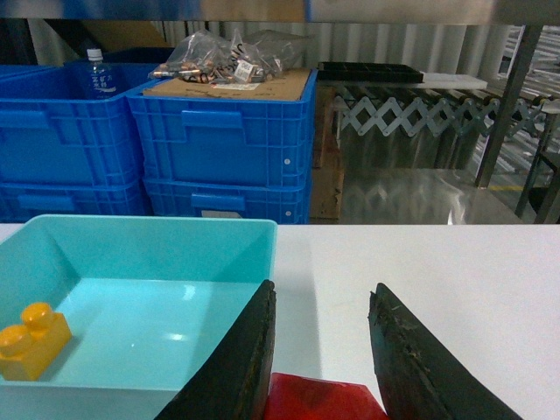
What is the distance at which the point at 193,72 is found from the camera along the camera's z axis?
2.506 ft

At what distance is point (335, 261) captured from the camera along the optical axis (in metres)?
0.543

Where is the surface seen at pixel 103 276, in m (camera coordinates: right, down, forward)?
(-0.252, 0.081, 0.489)

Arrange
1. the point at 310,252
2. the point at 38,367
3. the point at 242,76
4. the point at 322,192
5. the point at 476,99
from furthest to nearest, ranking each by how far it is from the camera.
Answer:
the point at 476,99, the point at 322,192, the point at 242,76, the point at 310,252, the point at 38,367

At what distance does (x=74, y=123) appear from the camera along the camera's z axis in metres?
0.588

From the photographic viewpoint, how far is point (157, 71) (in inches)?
30.35

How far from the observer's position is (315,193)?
1.099m

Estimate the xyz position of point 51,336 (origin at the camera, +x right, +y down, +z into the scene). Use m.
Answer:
(-0.243, 0.123, 0.365)

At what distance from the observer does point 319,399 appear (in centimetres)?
8.1

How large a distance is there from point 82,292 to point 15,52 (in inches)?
45.63

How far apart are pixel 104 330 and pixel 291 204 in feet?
1.237

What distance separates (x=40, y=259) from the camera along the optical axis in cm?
44.4

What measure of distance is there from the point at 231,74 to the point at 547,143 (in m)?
1.421

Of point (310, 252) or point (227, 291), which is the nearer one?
point (227, 291)

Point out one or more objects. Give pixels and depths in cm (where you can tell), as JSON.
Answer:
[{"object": "red block", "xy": [317, 398], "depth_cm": 8.0}, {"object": "white bench", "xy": [437, 263]}, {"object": "blue box", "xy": [132, 229]}]

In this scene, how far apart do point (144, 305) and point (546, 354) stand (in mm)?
486

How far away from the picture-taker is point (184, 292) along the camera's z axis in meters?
0.469
